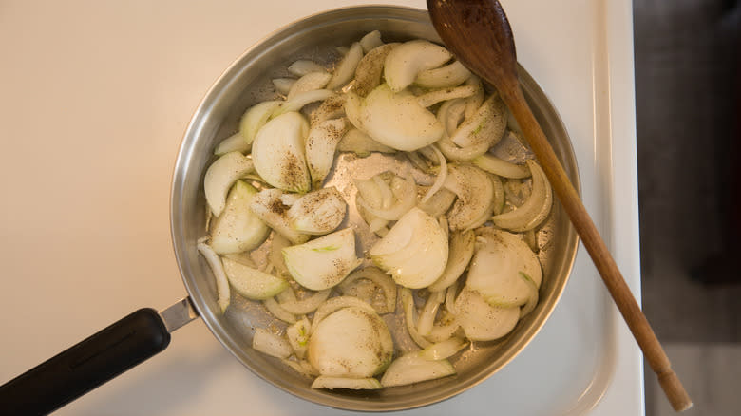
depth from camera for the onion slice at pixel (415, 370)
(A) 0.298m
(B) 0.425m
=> (B)
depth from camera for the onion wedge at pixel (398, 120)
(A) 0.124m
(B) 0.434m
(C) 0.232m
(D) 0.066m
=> (B)
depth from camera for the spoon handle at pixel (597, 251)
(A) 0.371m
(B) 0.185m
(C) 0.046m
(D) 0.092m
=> (A)
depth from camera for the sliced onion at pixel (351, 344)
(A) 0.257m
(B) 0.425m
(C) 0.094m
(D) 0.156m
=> (B)
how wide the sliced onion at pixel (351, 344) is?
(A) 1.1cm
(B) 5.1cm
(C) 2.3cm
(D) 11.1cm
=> (B)
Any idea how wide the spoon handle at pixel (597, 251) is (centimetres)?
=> 1.1cm
